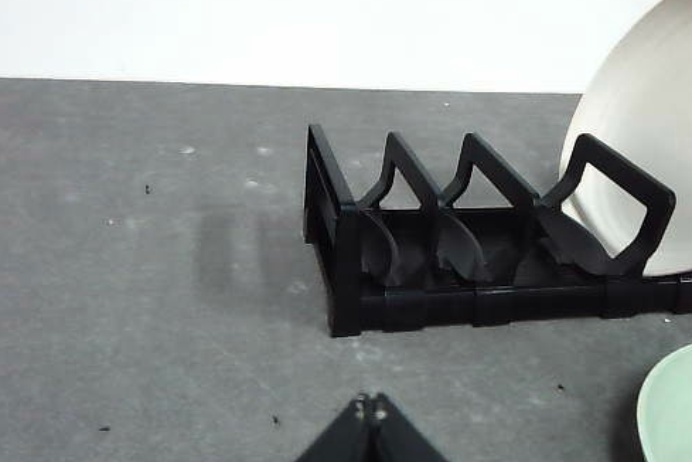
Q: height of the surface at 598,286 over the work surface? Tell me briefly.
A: Its height is 2.0 centimeters.
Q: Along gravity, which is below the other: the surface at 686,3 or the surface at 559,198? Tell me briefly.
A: It's the surface at 559,198.
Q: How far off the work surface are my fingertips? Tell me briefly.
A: I'd estimate 12.0 centimeters.
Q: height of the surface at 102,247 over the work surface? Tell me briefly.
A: It's 0.0 centimeters up.
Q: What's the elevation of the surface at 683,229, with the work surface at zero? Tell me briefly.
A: Its height is 4.8 centimeters.
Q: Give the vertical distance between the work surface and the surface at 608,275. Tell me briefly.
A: It's 2.3 centimeters up.
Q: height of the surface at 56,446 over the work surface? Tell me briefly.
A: Its height is 0.0 centimeters.
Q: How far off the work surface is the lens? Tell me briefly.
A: The camera is at 21.2 centimeters.
